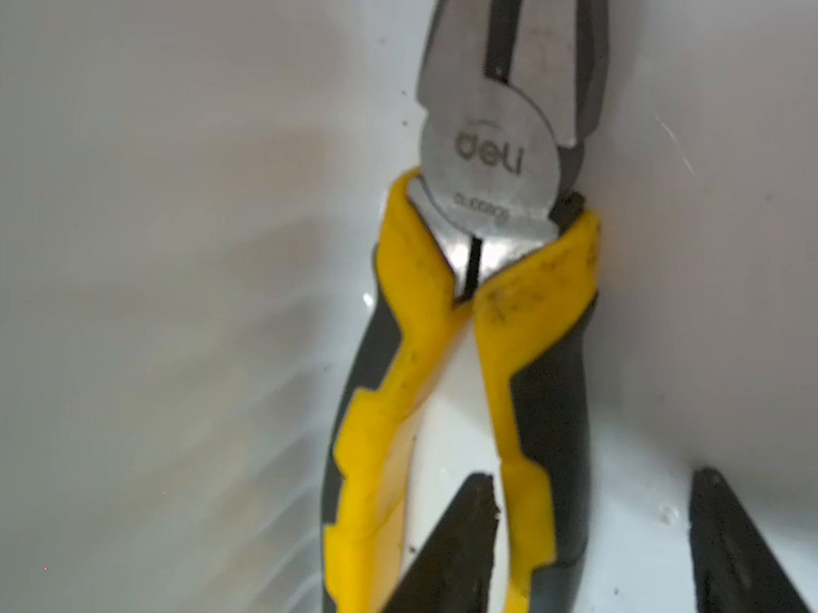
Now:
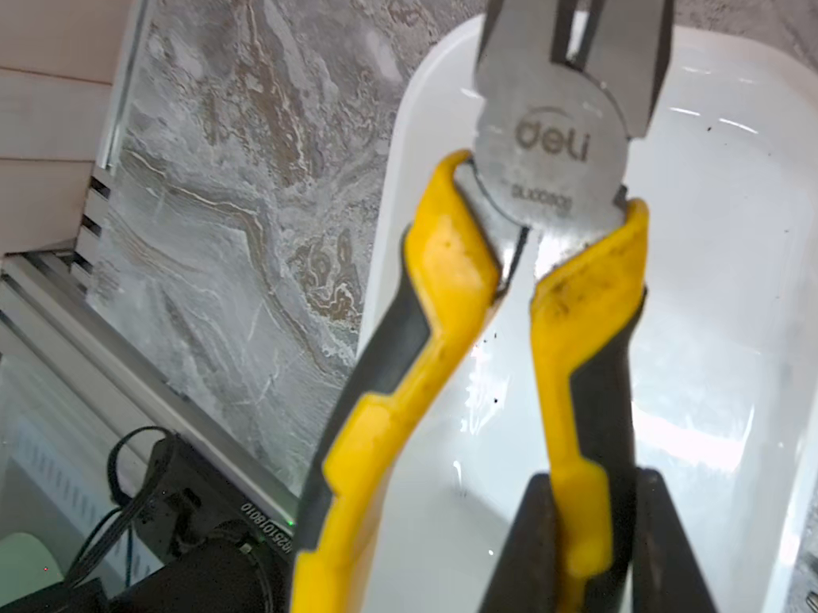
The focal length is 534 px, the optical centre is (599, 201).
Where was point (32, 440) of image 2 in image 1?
out of view
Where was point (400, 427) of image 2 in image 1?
moved
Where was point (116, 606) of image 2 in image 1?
moved
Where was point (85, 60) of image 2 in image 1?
out of view
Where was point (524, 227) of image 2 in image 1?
moved
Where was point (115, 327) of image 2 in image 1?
out of view
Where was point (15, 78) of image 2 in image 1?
out of view
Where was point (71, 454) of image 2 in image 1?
out of view
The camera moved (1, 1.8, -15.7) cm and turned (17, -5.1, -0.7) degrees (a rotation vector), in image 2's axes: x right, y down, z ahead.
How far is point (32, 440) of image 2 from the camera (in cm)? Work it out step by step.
Same point in image 1: out of view, so can't triangulate
Estimated depth ~ 40.3 cm
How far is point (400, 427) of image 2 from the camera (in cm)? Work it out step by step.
Same point in image 1: it moved, so can't triangulate
Estimated depth ~ 7.9 cm
